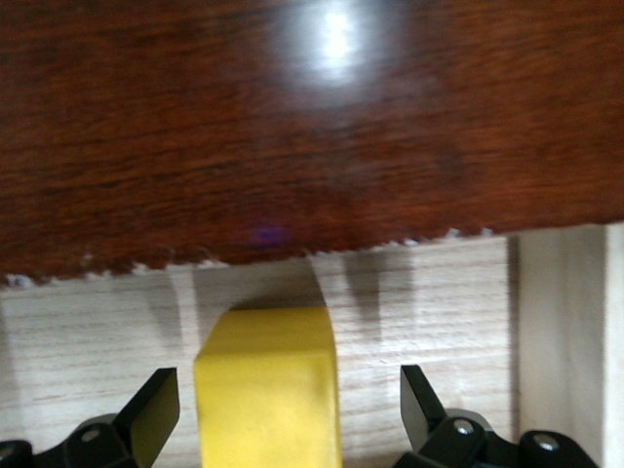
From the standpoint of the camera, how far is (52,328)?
17.2 centimetres

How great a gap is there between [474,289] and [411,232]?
4.35 inches

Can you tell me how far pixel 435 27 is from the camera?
81mm

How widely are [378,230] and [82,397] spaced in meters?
0.173

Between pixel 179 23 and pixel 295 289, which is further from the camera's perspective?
pixel 295 289

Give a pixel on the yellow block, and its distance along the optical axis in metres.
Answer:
(267, 391), 0.127 metres

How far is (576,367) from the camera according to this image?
14.2cm

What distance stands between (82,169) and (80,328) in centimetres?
12.3

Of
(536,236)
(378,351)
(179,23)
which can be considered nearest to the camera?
(179,23)

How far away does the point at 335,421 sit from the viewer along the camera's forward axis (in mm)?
129

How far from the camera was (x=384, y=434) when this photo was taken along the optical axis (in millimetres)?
185

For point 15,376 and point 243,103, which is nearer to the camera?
point 243,103

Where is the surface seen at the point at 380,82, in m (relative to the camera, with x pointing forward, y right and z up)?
(0.082, 0.014, 0.033)

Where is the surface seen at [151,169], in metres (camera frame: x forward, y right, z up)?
(0.081, -0.035, 0.014)

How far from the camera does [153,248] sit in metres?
0.082

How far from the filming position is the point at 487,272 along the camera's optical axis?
0.578ft

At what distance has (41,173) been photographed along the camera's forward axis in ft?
0.264

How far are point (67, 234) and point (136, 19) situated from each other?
1.90 inches
